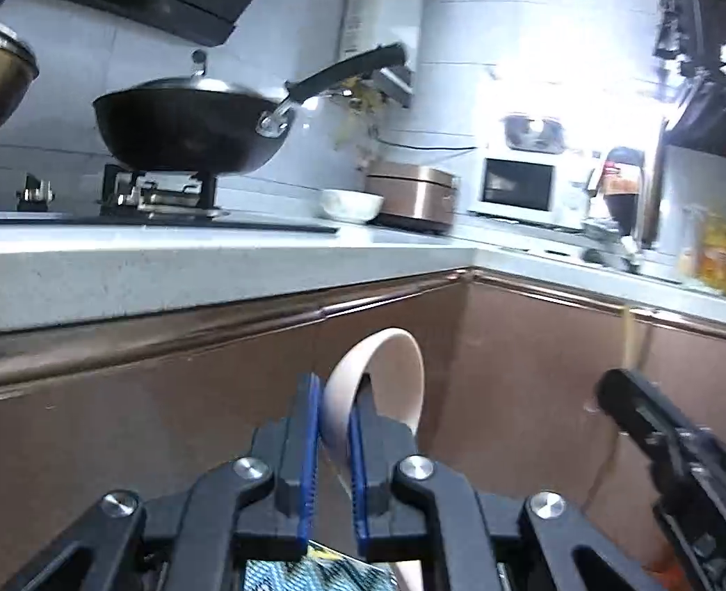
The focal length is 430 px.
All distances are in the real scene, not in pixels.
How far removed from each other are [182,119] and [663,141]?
1.411m

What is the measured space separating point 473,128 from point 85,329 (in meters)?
1.515

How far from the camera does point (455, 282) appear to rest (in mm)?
888

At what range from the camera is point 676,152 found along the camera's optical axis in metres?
1.120

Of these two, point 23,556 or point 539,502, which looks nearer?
point 539,502

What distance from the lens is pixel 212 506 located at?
0.068 metres

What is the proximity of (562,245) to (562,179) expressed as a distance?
22.3 cm

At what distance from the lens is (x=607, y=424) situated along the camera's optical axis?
84.3 centimetres

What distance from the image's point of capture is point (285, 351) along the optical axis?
0.407 metres

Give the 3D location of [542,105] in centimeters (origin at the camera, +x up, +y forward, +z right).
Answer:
(67.8, 135.1, 66.4)

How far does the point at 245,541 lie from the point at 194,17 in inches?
37.22

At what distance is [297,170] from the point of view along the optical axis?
122.8 centimetres

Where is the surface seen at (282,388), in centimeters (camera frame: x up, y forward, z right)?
(-9.4, 41.7, -8.0)

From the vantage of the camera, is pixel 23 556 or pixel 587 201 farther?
pixel 587 201

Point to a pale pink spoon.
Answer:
(382, 368)

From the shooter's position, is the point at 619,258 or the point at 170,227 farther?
the point at 619,258

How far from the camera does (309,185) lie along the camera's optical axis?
129.3 centimetres

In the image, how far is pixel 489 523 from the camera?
72 mm
